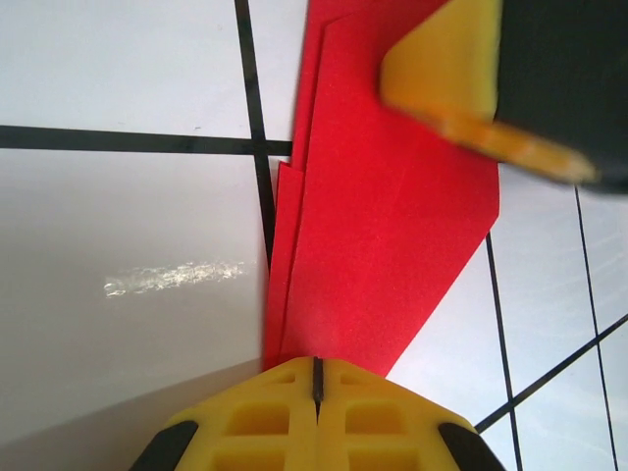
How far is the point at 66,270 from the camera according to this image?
69 mm

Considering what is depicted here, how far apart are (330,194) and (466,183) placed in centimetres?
6.9

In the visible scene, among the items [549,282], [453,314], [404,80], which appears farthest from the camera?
[549,282]

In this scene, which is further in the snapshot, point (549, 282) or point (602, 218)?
point (602, 218)

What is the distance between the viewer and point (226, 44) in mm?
92

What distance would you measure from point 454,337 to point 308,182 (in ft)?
0.259

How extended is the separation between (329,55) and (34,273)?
9.0 cm

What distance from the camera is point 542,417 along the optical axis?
16.9 centimetres

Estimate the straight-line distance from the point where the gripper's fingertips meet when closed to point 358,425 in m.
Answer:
0.023

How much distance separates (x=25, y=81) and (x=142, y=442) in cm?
7.0

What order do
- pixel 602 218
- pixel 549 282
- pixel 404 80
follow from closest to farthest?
pixel 404 80 → pixel 549 282 → pixel 602 218

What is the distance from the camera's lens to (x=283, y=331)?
9.4cm

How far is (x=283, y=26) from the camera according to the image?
0.338ft

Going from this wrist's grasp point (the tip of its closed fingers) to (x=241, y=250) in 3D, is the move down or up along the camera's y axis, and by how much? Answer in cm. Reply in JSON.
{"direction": "up", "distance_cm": 3.1}

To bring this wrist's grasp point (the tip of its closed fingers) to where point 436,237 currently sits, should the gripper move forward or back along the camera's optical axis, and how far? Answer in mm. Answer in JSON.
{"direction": "forward", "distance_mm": 40}

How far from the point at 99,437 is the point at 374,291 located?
7.4 centimetres

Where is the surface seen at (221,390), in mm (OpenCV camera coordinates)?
(-20, 33, 84)

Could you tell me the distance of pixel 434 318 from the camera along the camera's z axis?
0.130 m

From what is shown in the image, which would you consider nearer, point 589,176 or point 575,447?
point 589,176

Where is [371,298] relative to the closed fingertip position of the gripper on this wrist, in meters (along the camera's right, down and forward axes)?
(0.016, -0.017, 0.018)

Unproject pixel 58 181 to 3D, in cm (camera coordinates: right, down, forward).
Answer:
(-4.6, -1.0, 7.0)

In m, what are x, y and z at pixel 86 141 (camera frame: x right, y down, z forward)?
(-0.043, -0.018, 0.073)

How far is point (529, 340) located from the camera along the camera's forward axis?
0.168 meters

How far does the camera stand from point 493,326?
15.1 cm

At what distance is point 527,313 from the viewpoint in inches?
6.63

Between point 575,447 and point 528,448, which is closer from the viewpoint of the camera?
point 528,448

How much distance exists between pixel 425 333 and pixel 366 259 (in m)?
0.036
